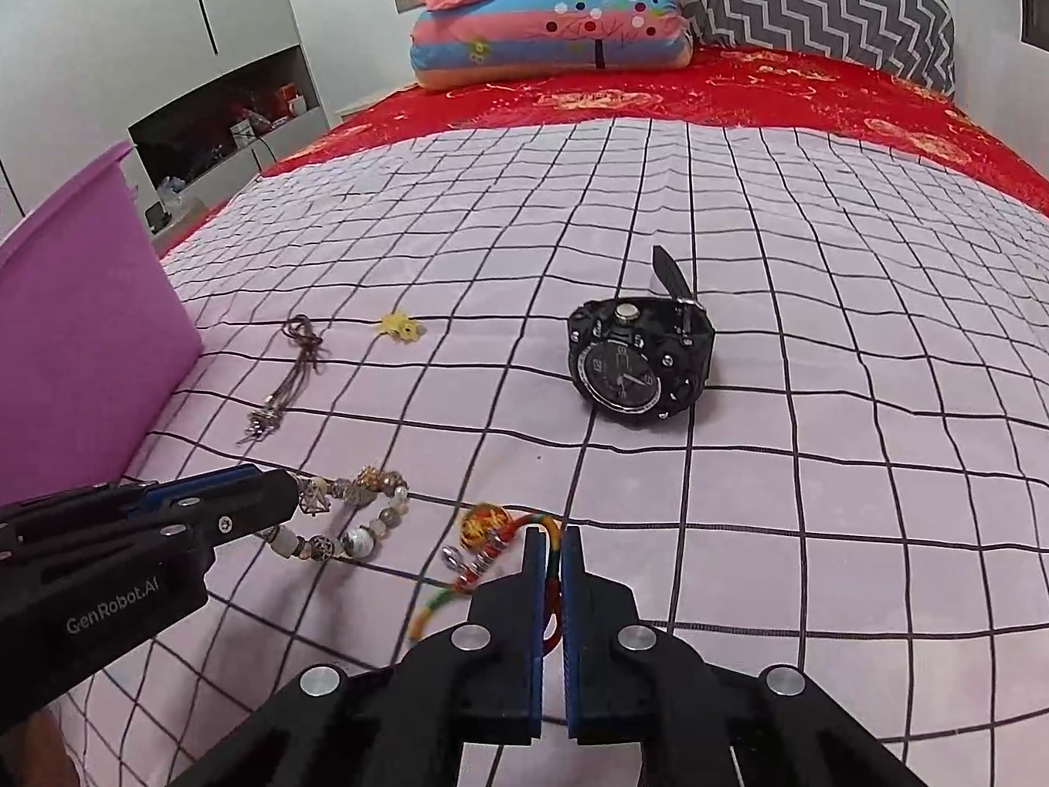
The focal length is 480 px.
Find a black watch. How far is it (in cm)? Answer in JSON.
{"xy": [638, 356], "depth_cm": 19.0}
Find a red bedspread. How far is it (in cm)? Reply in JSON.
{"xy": [724, 87], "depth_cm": 68.9}
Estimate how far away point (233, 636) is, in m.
0.163
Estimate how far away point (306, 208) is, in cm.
46.9
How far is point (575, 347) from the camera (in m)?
0.206
